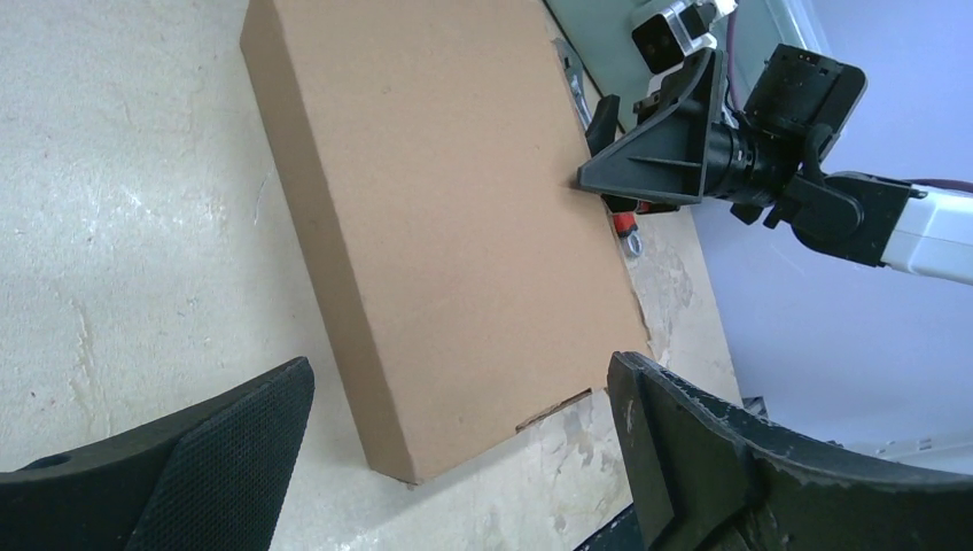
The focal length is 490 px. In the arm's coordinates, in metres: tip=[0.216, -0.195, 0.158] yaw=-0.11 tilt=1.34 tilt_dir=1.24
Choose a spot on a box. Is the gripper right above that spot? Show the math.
Box: pixel (477, 303)
Going straight down, the gripper lands at: (270, 412)
Offset right in the picture ≈ 0.076 m
Offset up in the picture ≈ 0.060 m
Picture right, in the arm's axes = (cos(yaw), sin(yaw)) = (cos(-0.11), sin(-0.11)) = (0.994, -0.110)
Picture up, in the arm's axes = (-sin(yaw), cos(yaw)) = (0.110, 0.994)
Move = offset right × picture right + offset up × picture up = 0.076 × (0.994, -0.110) + 0.060 × (0.110, 0.994) = (0.082, 0.051) m
New position = tip + move = (0.216, -0.195) + (0.082, 0.051) = (0.298, -0.144) m
Distance to move = √(0.082² + 0.051²) = 0.097 m
Lined up (within 0.02 m)? 0.097 ≥ 0.02, so no
